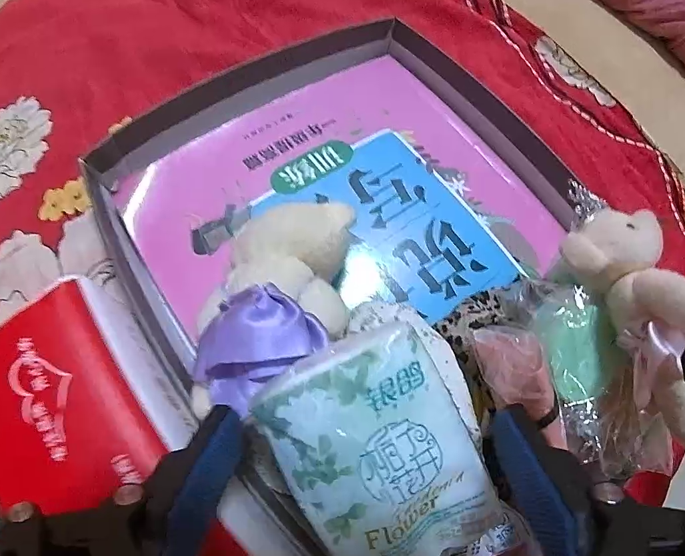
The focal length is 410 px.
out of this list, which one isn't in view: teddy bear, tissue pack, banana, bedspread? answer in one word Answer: banana
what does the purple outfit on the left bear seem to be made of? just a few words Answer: shiny satin-like fabric
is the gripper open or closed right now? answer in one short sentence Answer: the gripper is open.
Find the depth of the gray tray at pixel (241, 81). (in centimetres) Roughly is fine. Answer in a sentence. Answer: The camera sees the gray tray at pixel (241, 81) at a depth of 23 cm.
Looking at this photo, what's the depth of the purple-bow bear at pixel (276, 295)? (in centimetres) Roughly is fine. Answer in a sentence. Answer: The range from the camera to the purple-bow bear at pixel (276, 295) is 14 cm.
